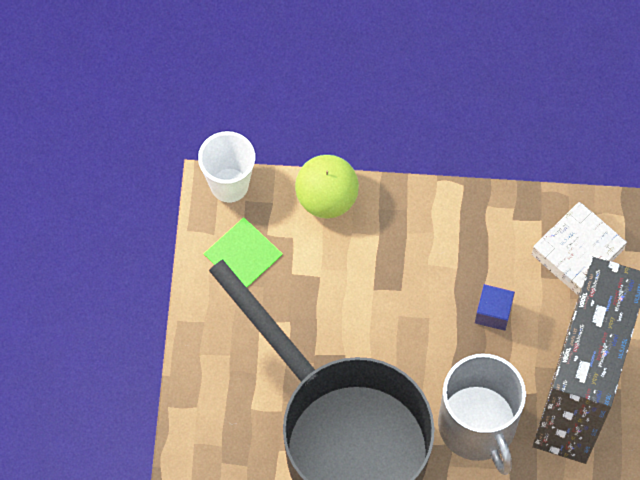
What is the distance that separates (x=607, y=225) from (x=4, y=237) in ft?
4.263

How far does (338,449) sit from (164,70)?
1.315 metres

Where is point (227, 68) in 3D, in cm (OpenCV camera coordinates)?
(-16.2, -30.0, 347.0)

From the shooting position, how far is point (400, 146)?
11.193 feet

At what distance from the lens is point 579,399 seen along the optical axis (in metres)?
2.113

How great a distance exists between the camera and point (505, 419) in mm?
2320

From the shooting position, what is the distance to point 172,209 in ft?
11.044

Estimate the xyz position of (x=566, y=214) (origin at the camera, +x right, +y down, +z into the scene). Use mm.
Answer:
(298, -31, 2396)

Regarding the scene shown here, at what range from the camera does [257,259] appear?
7.866 ft

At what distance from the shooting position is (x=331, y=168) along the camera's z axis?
7.780ft

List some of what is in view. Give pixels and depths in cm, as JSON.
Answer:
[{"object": "tile", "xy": [244, 252], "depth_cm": 240.1}, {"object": "mug", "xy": [482, 406], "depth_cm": 232.6}]

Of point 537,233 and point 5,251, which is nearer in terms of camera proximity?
point 537,233

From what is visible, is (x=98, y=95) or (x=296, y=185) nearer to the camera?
(x=296, y=185)

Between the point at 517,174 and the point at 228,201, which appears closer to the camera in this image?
the point at 228,201

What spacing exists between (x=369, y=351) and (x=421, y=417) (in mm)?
117

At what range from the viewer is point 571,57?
3.478 meters

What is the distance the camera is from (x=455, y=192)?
243.6 cm

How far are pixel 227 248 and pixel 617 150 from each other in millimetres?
1195
